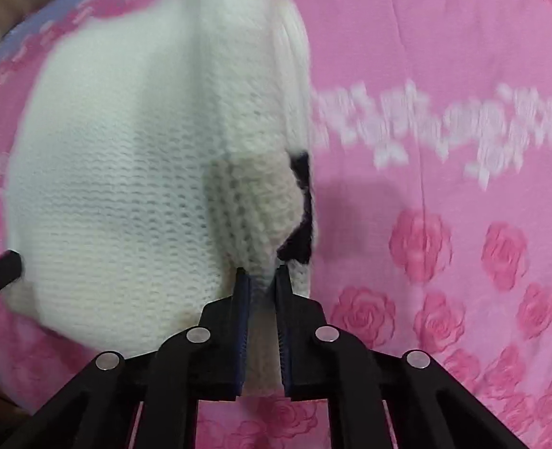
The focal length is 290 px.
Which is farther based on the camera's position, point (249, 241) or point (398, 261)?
point (398, 261)

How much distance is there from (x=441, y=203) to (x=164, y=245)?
5.59 inches

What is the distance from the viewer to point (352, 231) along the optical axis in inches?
5.99

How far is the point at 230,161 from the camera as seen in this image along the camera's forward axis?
4.16 inches

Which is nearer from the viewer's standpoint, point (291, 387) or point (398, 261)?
point (291, 387)

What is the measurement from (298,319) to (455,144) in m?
0.141

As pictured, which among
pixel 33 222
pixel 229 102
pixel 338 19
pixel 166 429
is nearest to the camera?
pixel 166 429

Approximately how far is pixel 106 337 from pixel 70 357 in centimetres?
6.6

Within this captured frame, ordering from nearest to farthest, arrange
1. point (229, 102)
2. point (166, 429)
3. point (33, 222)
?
point (166, 429) < point (229, 102) < point (33, 222)

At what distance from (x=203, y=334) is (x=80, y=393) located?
3.9 cm

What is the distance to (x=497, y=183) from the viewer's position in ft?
0.464

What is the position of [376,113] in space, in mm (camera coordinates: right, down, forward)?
(61, -66, 165)

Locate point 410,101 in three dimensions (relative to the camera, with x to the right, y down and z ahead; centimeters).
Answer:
(8.5, -7.6, 16.2)

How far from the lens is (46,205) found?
0.421 feet

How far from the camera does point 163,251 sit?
121 mm

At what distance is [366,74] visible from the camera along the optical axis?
173 mm

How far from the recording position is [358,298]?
0.471 feet

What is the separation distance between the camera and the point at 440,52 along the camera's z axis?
168 millimetres

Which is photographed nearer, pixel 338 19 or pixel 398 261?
pixel 398 261

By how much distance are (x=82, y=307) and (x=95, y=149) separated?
7.9cm

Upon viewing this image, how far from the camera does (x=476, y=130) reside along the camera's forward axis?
150mm

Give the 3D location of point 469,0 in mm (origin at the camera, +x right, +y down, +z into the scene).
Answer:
(191, -210, 179)

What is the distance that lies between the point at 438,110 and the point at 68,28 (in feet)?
1.558
